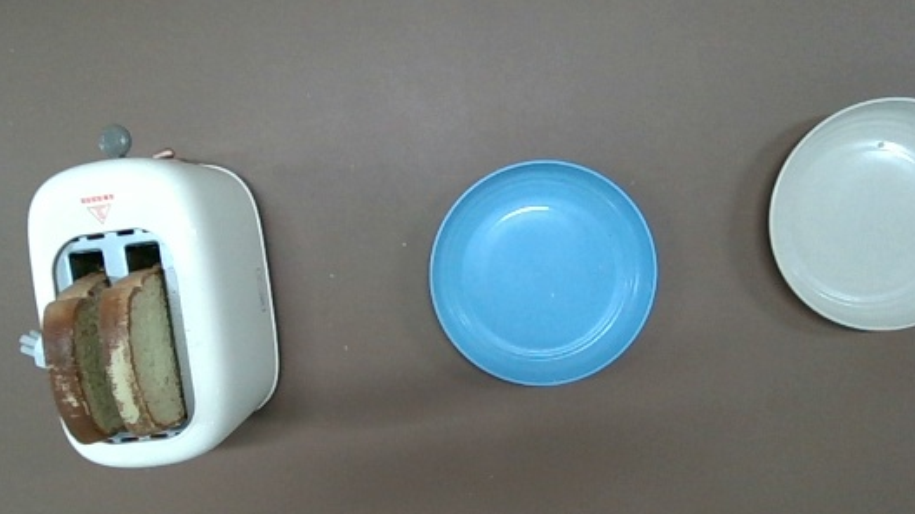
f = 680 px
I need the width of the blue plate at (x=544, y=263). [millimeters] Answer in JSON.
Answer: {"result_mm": 197}
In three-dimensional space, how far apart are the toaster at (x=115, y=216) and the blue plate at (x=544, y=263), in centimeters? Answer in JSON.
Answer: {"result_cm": 35.8}
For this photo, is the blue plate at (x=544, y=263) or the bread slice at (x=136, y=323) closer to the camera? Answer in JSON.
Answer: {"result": "bread slice"}
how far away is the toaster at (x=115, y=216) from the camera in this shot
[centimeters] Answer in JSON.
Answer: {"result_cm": 46.5}
